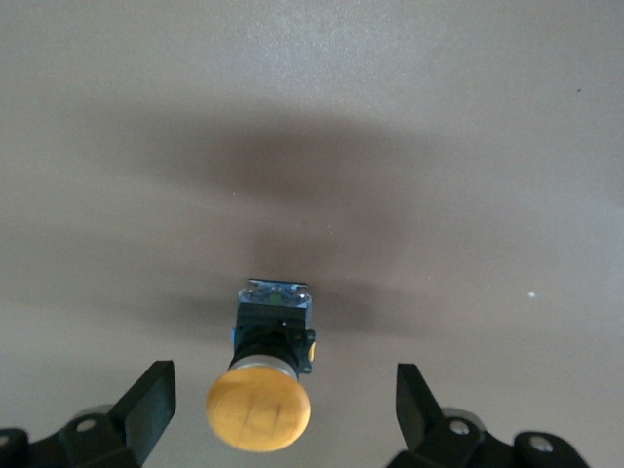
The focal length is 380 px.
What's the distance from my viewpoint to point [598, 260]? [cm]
20.0

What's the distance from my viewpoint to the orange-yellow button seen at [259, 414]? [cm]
13.1

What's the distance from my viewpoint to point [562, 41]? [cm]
16.4

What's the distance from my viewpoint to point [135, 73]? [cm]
16.5

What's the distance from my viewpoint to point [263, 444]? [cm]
13.6

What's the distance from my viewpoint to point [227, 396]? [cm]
12.9

